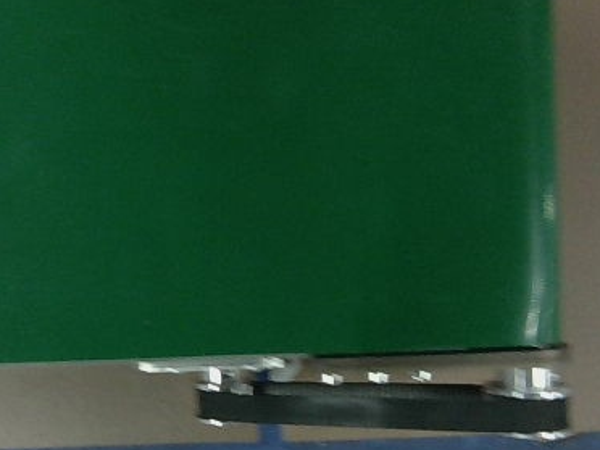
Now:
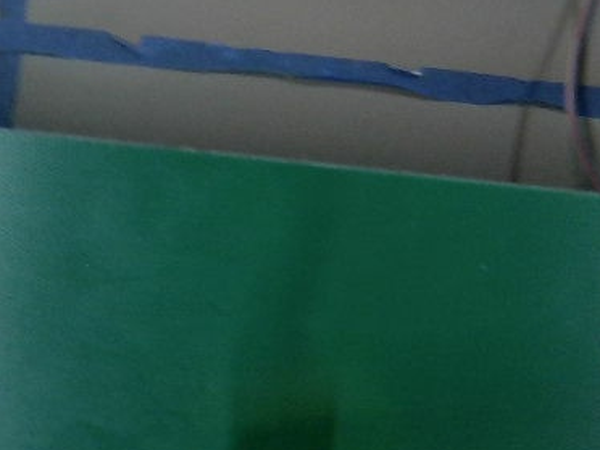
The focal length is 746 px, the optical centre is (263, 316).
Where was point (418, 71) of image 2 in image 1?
out of view
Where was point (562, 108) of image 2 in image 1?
out of view
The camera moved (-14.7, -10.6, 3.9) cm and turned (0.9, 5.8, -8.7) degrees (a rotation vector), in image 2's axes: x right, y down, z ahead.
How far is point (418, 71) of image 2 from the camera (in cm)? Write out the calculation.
Match in image 1: out of view, so can't triangulate
Depth by eye ≈ 25.8 cm
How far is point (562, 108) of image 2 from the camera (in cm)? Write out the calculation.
Match in image 1: out of view, so can't triangulate
Depth by eye ≈ 26.4 cm
